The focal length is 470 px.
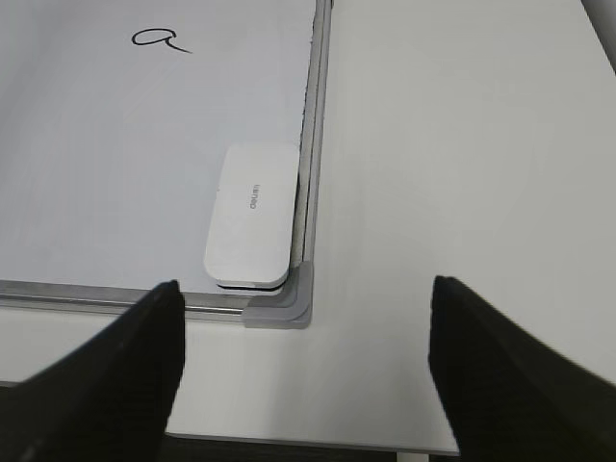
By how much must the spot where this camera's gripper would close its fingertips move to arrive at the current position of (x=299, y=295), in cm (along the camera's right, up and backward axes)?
(-0.6, -3.3, -21.3)

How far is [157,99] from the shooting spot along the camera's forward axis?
466 millimetres

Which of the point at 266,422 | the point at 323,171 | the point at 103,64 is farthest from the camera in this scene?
the point at 103,64

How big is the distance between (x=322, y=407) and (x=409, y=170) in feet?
0.694

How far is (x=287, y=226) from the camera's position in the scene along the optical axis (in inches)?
13.55

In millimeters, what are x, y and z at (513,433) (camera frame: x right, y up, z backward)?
(33, -36, -77)

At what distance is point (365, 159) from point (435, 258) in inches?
4.45

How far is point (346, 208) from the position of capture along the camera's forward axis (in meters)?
0.393

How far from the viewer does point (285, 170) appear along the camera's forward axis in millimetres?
376

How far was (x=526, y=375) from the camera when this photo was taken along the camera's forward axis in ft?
0.249

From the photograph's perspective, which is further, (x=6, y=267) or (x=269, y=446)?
(x=6, y=267)

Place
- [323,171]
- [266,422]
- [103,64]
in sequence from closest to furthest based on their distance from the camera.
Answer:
1. [266,422]
2. [323,171]
3. [103,64]

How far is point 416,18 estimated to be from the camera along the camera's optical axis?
21.58 inches

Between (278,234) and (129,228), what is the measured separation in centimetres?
12.7

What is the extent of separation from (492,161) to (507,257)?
3.88 inches

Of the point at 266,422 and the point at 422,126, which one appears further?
the point at 422,126

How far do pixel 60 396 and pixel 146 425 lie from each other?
28mm

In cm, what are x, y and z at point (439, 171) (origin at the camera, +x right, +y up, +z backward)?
(11.3, 3.6, -41.3)

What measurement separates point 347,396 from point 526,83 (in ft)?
1.180

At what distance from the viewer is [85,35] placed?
1.738 ft

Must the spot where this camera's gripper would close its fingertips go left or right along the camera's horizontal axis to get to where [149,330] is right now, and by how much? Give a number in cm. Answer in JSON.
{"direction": "left", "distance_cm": 3.1}

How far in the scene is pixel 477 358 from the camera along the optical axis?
9.2cm

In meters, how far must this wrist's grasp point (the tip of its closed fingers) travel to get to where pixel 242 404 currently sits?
0.213

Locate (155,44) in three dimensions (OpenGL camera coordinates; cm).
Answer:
(-16.8, 18.3, -51.7)

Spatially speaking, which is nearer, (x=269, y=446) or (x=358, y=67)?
(x=269, y=446)

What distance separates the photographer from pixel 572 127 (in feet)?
1.449

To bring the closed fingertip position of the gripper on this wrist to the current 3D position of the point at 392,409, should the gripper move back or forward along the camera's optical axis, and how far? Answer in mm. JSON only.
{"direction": "forward", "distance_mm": 181}
